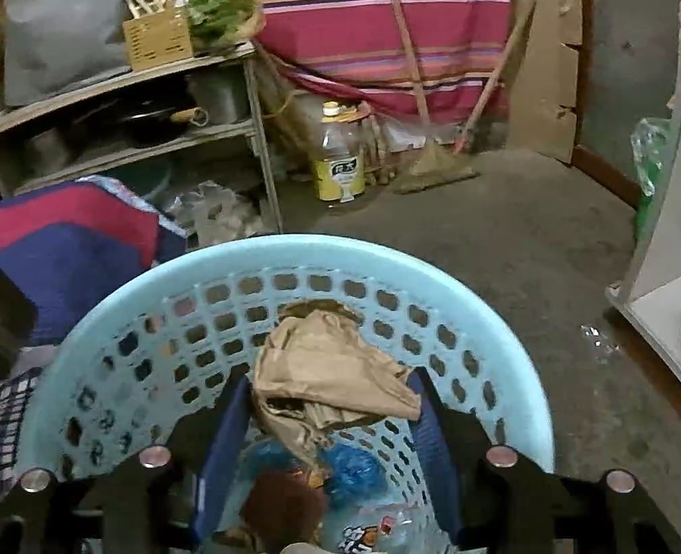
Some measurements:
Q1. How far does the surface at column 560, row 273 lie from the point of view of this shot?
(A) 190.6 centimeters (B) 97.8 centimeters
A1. (B) 97.8 centimeters

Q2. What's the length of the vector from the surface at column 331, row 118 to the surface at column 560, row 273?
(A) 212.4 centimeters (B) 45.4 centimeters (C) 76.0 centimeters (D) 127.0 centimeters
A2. (C) 76.0 centimeters

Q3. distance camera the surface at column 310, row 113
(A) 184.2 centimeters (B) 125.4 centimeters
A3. (B) 125.4 centimeters

